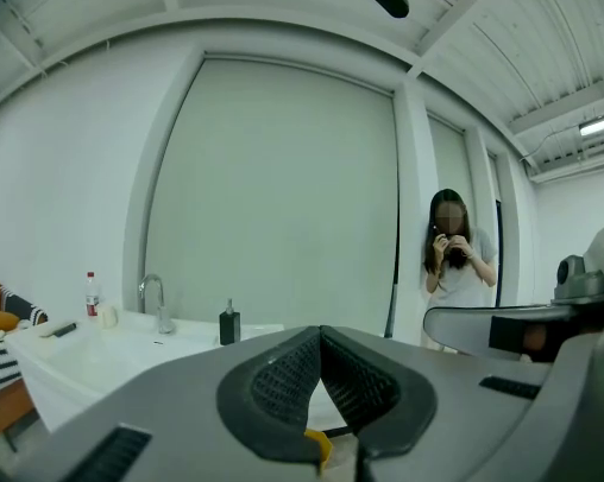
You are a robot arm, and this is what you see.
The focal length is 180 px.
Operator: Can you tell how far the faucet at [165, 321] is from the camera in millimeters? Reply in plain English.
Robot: Looking through the camera, the faucet at [165, 321] is about 640 millimeters away.
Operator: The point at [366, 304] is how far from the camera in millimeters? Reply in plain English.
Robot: The point at [366, 304] lies at roughly 1181 millimeters from the camera.
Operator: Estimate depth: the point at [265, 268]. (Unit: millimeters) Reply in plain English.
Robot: The point at [265, 268] lies at roughly 1064 millimeters from the camera.
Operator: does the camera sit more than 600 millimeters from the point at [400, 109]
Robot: Yes.
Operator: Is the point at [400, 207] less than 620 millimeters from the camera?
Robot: No.
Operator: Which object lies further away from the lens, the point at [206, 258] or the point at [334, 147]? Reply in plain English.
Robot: Comparing how far the point at [206, 258] and the point at [334, 147] are from the camera, the farther is the point at [334, 147].
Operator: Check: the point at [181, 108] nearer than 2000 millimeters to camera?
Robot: Yes.
